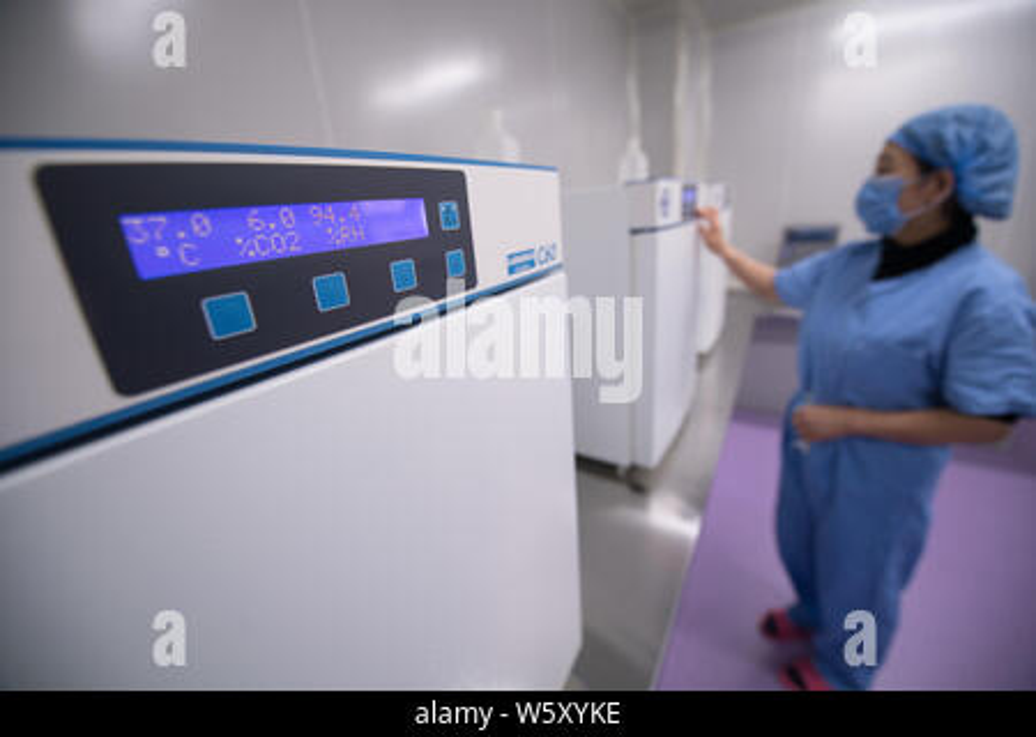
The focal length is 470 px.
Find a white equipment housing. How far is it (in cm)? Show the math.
Location: (666, 291)
Endpoints: (631, 185), (641, 466)
Size in pixels = sqrt((641 - 631)**2 + (466 - 185)**2) = 281 px
Real size ~ 95.0 cm
Depth = focal length * real size / size in pixels = 470 * 95.0 / 281 = 158.9 cm
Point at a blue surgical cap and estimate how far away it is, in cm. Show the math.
Location: (968, 153)
Endpoints: (917, 116), (1014, 194)
Size in pixels = sqrt((1014 - 917)**2 + (194 - 116)**2) = 124 px
Real size ~ 25.8 cm
Depth = focal length * real size / size in pixels = 470 * 25.8 / 124 = 97.8 cm
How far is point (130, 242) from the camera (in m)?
0.391
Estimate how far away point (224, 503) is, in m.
0.441
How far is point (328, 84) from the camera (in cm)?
94.7
